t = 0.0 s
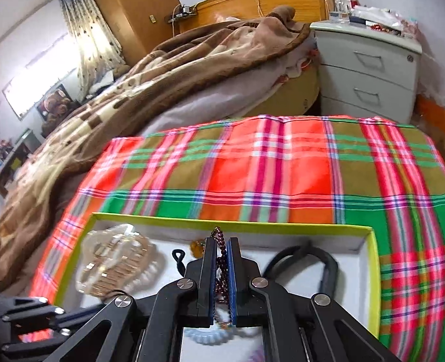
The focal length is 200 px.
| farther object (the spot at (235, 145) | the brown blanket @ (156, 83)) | brown blanket @ (156, 83) |
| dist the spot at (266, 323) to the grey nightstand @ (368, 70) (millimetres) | 761 |
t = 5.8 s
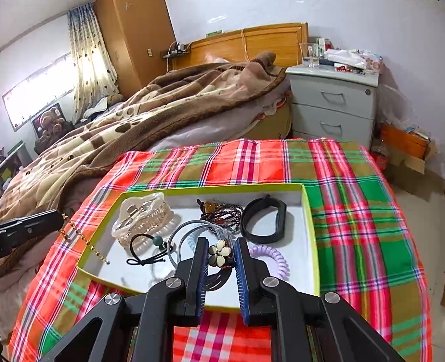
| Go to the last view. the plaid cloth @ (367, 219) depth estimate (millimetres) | 203 |
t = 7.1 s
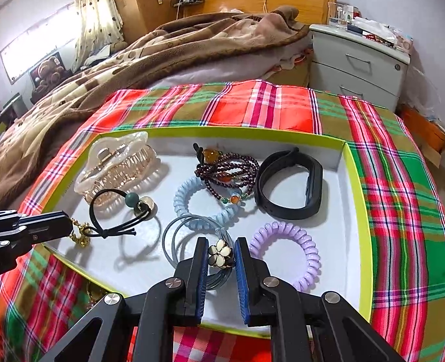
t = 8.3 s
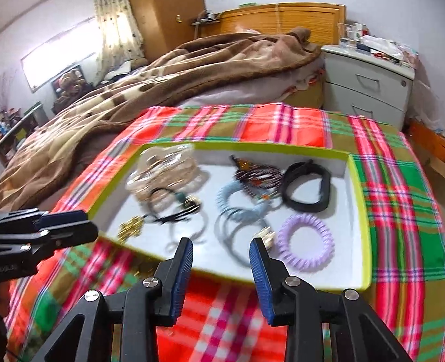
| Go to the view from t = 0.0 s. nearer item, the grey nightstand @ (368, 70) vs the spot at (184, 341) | spot at (184, 341) |
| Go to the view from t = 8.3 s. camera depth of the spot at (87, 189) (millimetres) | 285 |
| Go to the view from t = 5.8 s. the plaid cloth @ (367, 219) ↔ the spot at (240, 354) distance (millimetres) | 213 |
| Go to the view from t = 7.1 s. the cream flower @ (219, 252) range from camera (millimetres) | 118 |
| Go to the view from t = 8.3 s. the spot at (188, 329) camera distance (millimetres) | 126 |
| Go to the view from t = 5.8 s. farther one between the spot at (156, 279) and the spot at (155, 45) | spot at (155, 45) |
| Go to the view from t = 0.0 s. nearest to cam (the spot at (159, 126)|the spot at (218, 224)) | spot at (218, 224) |
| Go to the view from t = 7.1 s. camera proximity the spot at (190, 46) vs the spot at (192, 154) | spot at (192, 154) |
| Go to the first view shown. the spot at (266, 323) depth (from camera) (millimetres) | 58 |
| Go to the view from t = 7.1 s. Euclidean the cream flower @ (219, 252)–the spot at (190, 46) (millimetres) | 606 |
